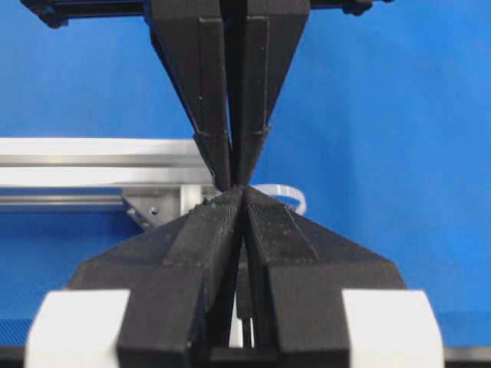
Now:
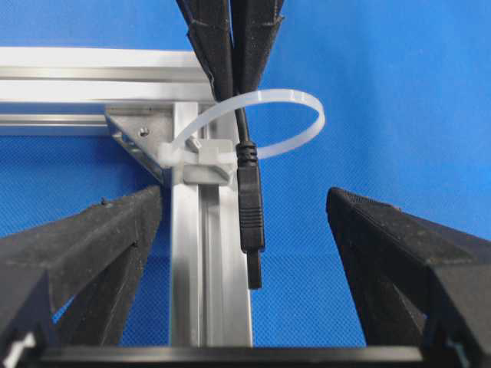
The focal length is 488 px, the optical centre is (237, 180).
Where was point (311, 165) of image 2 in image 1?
hidden
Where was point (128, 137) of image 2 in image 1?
[140, 214]
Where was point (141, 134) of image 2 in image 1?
[152, 212]
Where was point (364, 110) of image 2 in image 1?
[342, 185]
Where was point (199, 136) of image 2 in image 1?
hidden
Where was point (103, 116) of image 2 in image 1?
[119, 197]
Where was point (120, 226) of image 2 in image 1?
on the gripper
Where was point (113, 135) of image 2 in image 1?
[127, 211]
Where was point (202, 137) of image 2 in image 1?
hidden
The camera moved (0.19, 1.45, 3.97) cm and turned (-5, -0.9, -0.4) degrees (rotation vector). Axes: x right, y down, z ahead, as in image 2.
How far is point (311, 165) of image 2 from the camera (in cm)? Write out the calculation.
Match in image 1: hidden, so can't triangulate
Estimated depth ≈ 24.0 cm
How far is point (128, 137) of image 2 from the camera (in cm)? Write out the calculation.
Match in image 1: (140, 214)
Lens distortion: small
Corrected for the turn = (140, 214) rotated by (5, 0.9, 0.4) degrees = (148, 171)
Parallax in y = 171 - 137 = 34 px
Pixels from centre = 171 - 180 = -9 px
Depth = (focal length × move down - pixels from centre × move ahead) / parallax = (488 × 1.45 - (-9) × 3.97) / 34 = (707.6 - (-35.73)) / 34 = 743.33 / 34 = 21.9 cm
